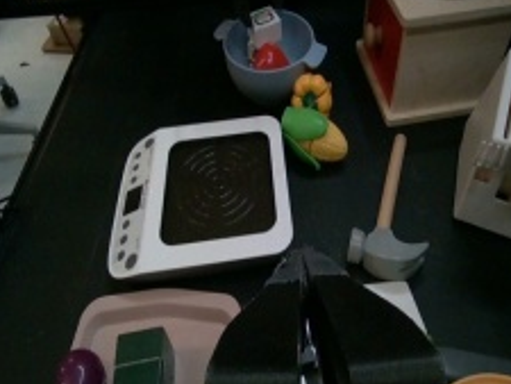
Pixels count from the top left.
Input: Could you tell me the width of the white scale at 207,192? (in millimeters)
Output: Around 180 mm
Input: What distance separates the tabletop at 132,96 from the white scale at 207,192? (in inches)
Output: Around 8.7 in
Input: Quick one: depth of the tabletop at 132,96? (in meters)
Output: Around 0.503 m
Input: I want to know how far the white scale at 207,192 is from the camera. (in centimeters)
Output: Around 36.9 cm
